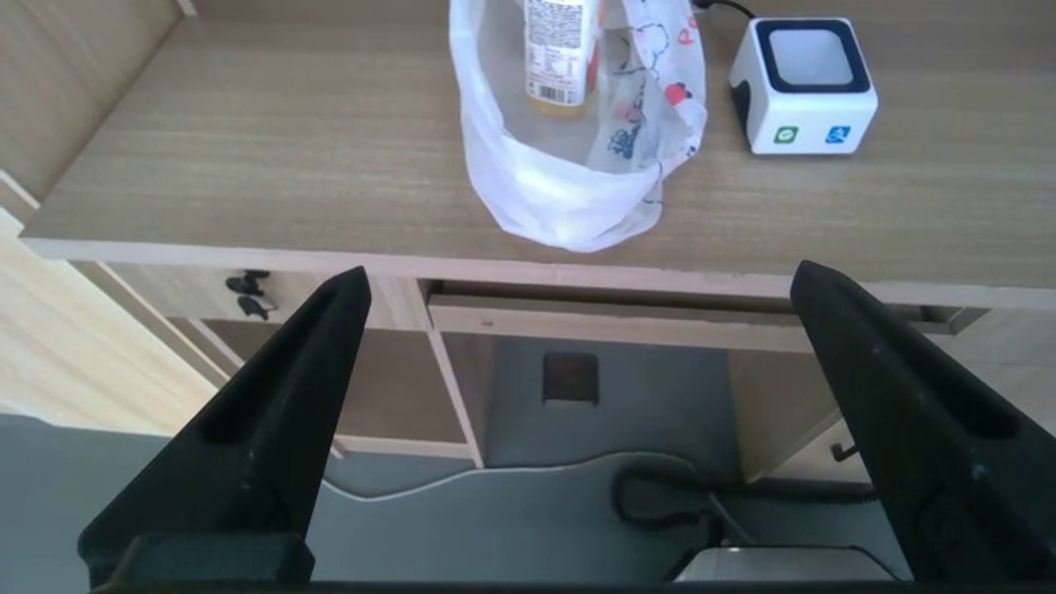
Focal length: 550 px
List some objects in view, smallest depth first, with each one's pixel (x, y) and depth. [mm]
- white plastic bag: [593, 182], 347 mm
- bottle with orange drink: [561, 37], 439 mm
- black cable: [683, 485], 1019 mm

